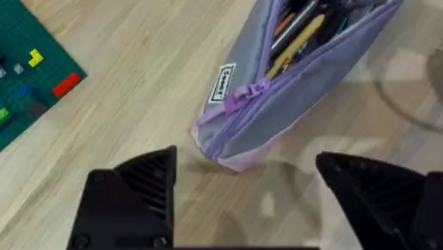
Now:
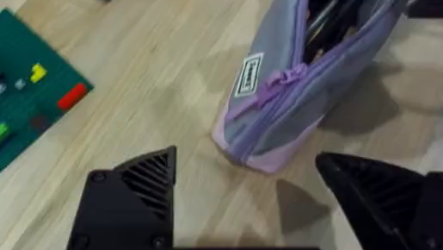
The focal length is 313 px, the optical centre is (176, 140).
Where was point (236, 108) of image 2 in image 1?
[208, 113]
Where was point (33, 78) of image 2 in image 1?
[31, 63]
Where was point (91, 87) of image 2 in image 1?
[84, 75]
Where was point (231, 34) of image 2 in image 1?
[221, 29]
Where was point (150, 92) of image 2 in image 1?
[138, 84]
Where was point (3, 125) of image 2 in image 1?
[3, 109]
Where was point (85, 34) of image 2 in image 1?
[81, 19]
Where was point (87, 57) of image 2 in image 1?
[82, 43]
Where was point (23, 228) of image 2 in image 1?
[23, 200]
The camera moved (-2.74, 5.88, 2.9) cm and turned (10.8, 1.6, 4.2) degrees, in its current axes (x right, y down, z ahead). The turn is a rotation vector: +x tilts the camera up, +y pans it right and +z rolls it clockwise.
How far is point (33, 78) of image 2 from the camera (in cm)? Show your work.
Match in image 1: (31, 63)
Lens distortion: small
Corrected for the turn = (31, 63) rotated by (-10.8, -1.6, -4.2) degrees = (21, 134)
Disparity in y = 134 - 78 = 56 px
Pixels from centre = 134 - 140 = -6 px
Depth = (focal length * move down - pixels from centre * move ahead) / disparity = (313 * 5.88 - (-6) * 2.9) / 56 = (1840.44 - (-17.4)) / 56 = 1857.84 / 56 = 33.2 cm
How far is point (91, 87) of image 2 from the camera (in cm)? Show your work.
Match in image 1: (84, 75)
Lens distortion: small
Corrected for the turn = (84, 75) rotated by (-10.8, -1.6, -4.2) degrees = (74, 142)
Disparity in y = 142 - 87 = 55 px
Pixels from centre = 142 - 140 = 2 px
Depth = (focal length * move down - pixels from centre * move ahead) / disparity = (313 * 5.88 - 2 * 2.9) / 55 = (1840.44 - 5.8) / 55 = 1834.64 / 55 = 33.4 cm
